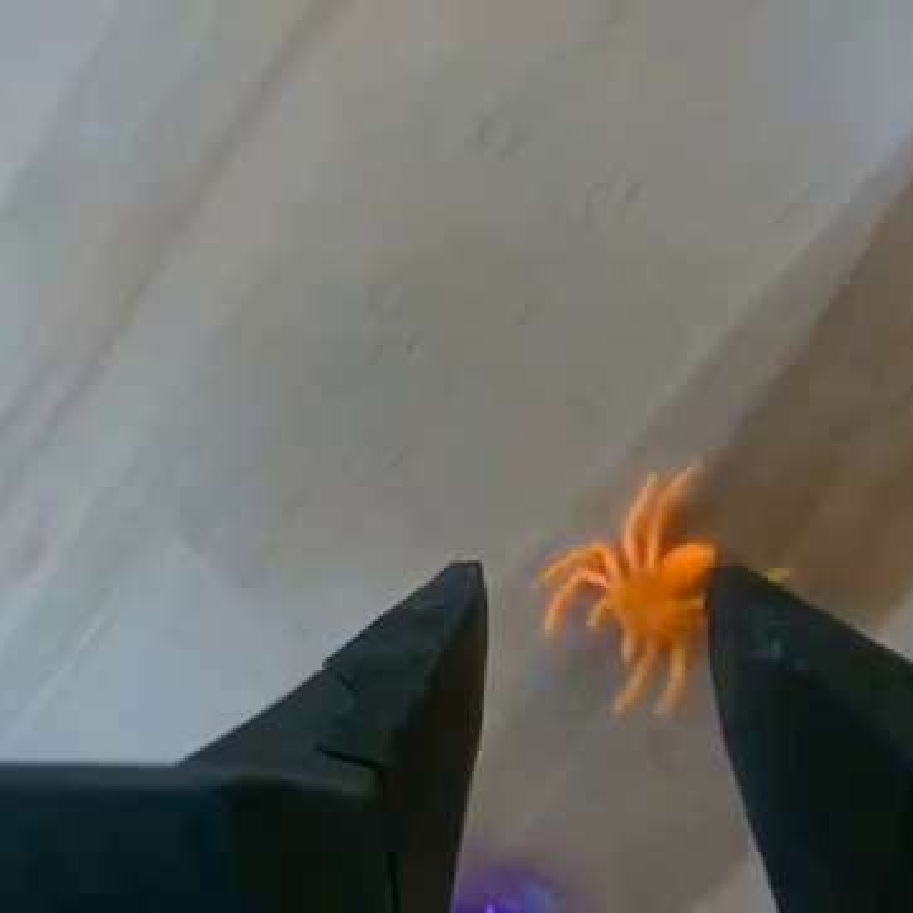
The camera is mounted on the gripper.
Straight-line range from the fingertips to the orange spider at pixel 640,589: 0.01 meters.
